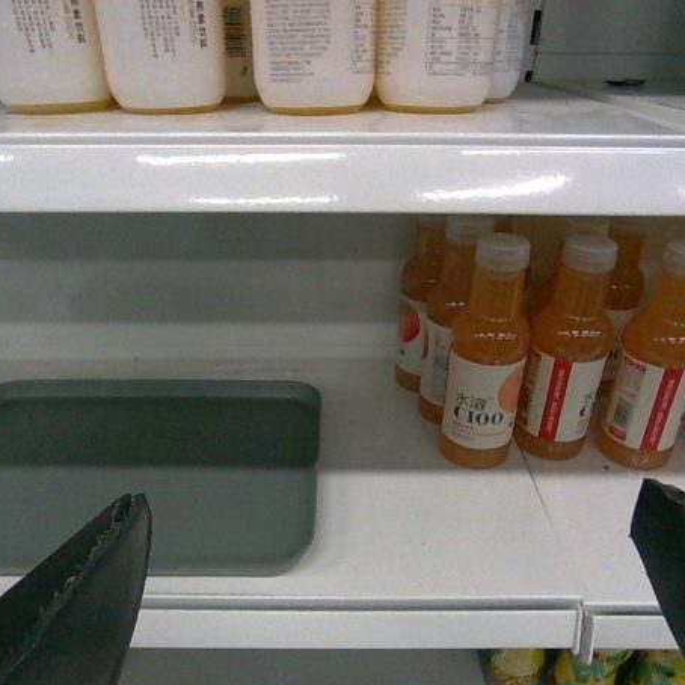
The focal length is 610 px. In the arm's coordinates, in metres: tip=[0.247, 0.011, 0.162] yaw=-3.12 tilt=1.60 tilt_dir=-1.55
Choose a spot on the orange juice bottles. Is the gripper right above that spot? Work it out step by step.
Orange juice bottles: pixel (566, 353)
Where the gripper would land: below the image
Offset right in the image ≈ 0.173 m
Offset up in the image ≈ 0.367 m
Image right, in the arm's axes = (cos(yaw), sin(yaw)) = (cos(-3.12), sin(-3.12)) = (-1.000, -0.022)
Image up, in the arm's axes = (-sin(yaw), cos(yaw)) = (0.022, -1.000)
Move = offset right × image right + offset up × image up = 0.173 × (-1.000, -0.022) + 0.367 × (0.022, -1.000) = (-0.165, -0.371) m
Goal = tip + move = (0.247, 0.011) + (-0.165, -0.371) = (0.082, -0.360) m
Distance to move = √((-0.165)² + (-0.371)²) = 0.406 m
Lined up (within 0.02 m)? 0.406 ≥ 0.02, so no
